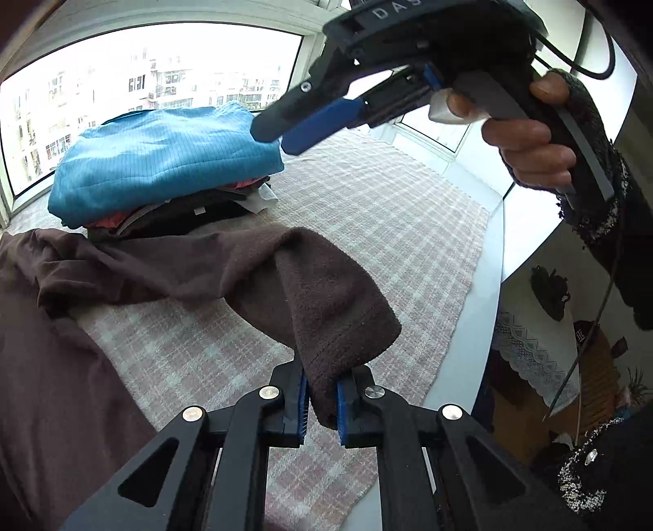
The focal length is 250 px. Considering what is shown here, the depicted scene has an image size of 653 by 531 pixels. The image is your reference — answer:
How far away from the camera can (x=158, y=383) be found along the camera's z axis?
0.543ft

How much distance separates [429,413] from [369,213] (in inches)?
14.64

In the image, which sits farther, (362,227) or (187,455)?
(362,227)

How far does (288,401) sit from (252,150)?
11.02 inches

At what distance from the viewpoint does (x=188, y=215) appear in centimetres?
27.9

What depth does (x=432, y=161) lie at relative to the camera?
0.79 m

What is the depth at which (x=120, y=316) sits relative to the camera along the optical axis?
0.19m

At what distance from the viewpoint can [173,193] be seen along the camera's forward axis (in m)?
0.23

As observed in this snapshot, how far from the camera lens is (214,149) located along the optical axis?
24.1cm

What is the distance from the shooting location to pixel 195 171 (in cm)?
23.1

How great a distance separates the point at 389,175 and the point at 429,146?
65.8 centimetres

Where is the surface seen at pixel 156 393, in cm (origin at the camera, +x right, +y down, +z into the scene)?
(-13.9, 9.6, 16.0)

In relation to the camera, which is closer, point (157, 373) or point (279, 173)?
point (157, 373)

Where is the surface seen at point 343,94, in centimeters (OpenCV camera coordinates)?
(1.1, -9.7, 10.7)

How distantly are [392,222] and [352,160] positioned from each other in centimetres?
22.9

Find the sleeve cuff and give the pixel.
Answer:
(335,311)

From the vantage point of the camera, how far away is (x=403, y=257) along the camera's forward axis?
1.159ft

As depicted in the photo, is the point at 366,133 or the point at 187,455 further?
the point at 366,133
